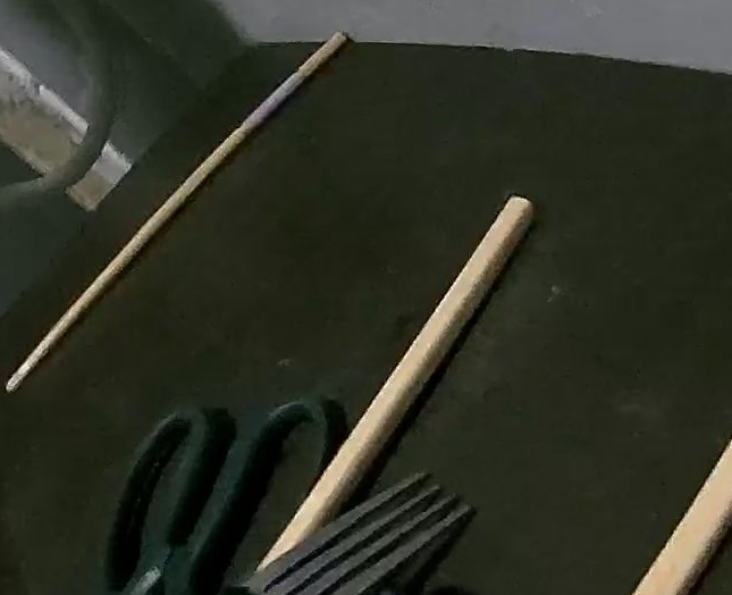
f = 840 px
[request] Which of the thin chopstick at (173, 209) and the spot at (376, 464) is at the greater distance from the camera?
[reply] thin chopstick at (173, 209)
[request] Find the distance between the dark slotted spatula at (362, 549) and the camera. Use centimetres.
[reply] 14.9
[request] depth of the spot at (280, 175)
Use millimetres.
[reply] 347
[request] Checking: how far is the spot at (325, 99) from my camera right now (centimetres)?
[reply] 37.3
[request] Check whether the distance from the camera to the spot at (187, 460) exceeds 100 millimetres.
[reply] Yes
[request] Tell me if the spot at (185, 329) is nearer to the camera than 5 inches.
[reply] No
